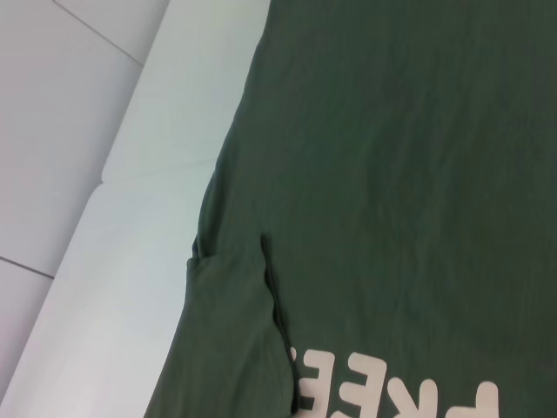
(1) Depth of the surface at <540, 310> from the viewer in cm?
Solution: 29.3
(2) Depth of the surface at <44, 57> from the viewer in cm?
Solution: 80.9
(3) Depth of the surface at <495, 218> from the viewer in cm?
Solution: 33.4
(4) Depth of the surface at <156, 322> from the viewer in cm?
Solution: 55.5
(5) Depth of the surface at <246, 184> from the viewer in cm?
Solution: 54.0
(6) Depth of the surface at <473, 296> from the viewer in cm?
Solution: 32.3
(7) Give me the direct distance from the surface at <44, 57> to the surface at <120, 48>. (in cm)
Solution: 13.2
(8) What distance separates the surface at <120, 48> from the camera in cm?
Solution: 89.8
